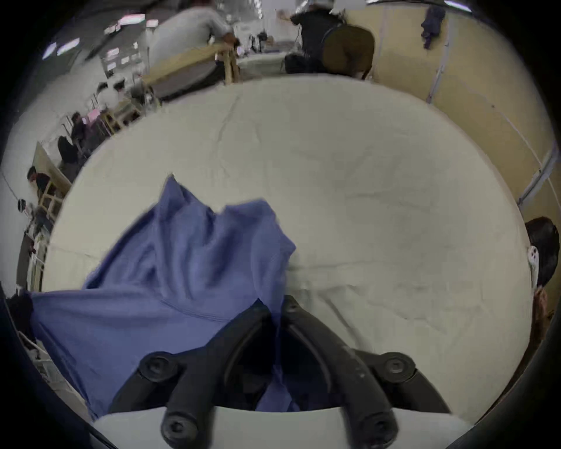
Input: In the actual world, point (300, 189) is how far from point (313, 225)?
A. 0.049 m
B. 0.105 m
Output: A.
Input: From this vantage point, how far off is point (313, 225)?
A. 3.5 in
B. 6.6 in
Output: B.
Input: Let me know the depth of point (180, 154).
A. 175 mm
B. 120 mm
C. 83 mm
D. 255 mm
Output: D.
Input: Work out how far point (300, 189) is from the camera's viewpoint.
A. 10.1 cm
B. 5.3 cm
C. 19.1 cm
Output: C.
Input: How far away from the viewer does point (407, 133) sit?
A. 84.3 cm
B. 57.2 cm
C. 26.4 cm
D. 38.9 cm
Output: C.
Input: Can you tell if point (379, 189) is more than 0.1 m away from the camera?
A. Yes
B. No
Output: A.
